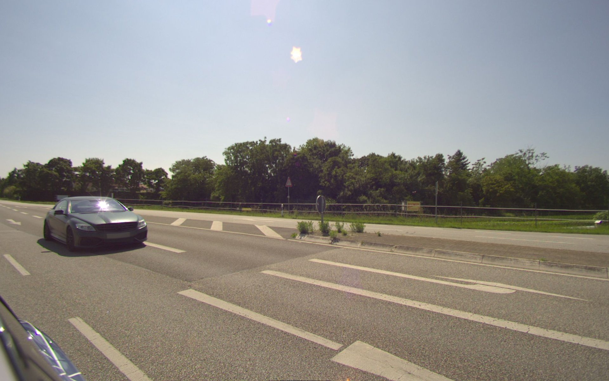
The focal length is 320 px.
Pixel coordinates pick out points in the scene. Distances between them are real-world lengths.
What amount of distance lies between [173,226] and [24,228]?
6789 mm

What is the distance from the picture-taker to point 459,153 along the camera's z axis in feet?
254

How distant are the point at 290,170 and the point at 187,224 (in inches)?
1796

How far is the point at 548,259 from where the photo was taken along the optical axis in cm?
626

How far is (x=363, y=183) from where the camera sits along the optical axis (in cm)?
5408

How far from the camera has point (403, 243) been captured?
8.45 m

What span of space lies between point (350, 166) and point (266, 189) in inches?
808

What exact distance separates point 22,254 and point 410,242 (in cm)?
1011

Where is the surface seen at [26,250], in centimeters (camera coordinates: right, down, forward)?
(-735, 161, 852)

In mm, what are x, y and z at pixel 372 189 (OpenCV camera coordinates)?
(14011, 50, 61118)

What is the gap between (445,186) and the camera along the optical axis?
68965 mm

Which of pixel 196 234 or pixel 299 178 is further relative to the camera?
pixel 299 178

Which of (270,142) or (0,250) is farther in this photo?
(270,142)

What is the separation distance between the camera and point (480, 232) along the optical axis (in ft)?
48.3

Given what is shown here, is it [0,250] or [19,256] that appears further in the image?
[0,250]

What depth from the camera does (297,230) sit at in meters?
13.1

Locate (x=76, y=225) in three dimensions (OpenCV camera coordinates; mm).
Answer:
(-6546, 1032, 9282)

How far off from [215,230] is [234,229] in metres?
0.81

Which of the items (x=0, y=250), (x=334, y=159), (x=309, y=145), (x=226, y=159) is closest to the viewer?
(x=0, y=250)

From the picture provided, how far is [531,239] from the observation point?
11.8 metres

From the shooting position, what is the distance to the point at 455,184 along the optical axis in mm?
65123

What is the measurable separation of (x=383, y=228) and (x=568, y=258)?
31.8ft

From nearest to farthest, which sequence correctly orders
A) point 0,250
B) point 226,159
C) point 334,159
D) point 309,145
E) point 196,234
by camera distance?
1. point 0,250
2. point 196,234
3. point 334,159
4. point 226,159
5. point 309,145
